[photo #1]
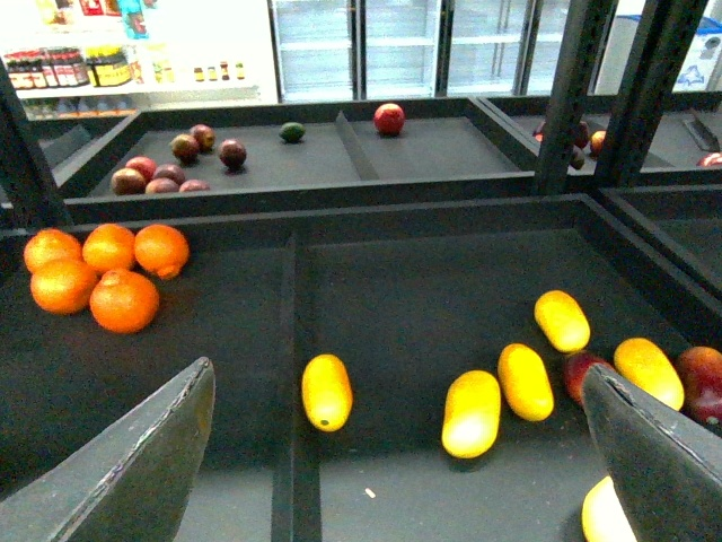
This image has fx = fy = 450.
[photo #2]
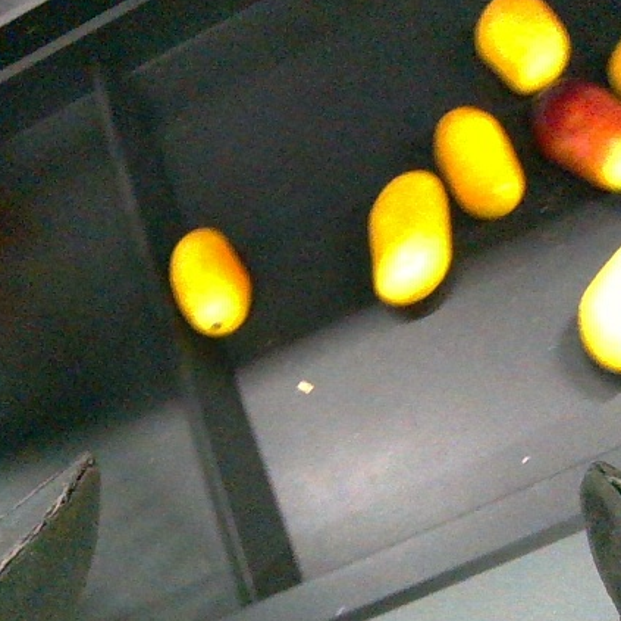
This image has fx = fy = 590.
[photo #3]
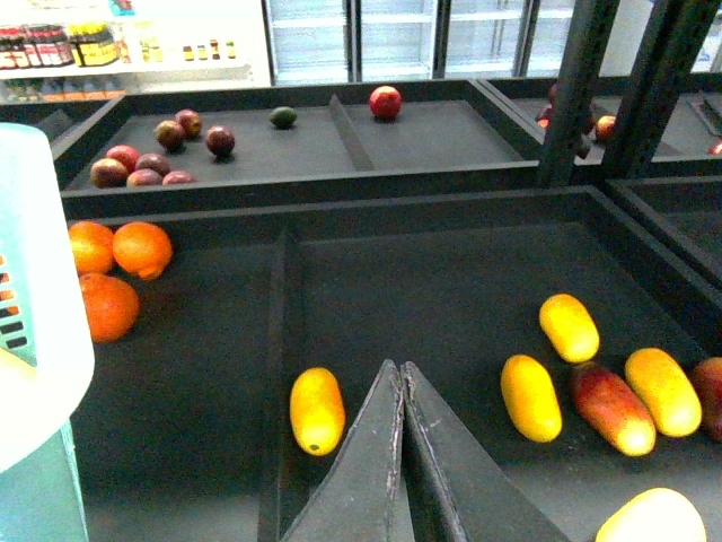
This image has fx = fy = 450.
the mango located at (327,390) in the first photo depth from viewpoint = 56 centimeters.
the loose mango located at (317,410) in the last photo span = 10 centimeters.
